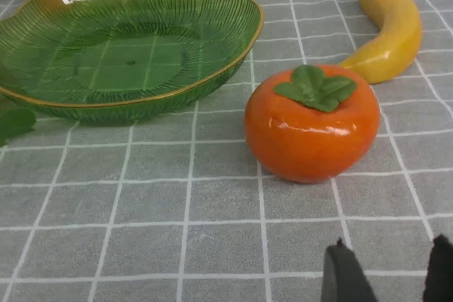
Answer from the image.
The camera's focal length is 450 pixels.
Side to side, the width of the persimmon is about 3.1 inches.
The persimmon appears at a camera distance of 9.9 inches.
